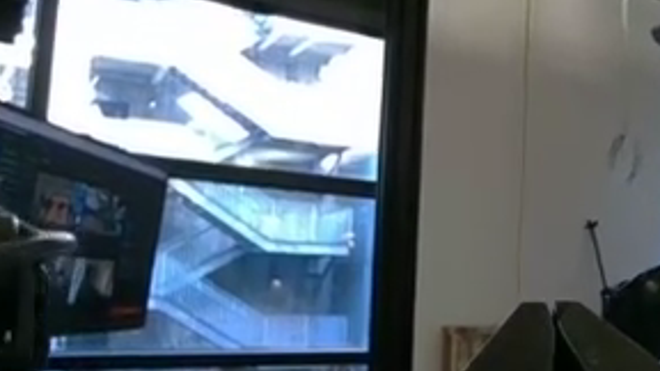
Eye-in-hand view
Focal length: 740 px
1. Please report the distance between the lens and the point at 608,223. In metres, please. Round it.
Around 3.4 meters
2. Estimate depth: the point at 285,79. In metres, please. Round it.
Around 3.7 meters
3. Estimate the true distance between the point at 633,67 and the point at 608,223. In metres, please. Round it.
Around 0.8 meters
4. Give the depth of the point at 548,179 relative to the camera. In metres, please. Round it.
Around 3.4 meters
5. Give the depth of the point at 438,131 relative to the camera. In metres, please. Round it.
Around 3.4 meters
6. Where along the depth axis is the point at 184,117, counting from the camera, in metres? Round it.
Around 3.6 meters
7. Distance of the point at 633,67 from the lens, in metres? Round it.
Around 3.5 meters
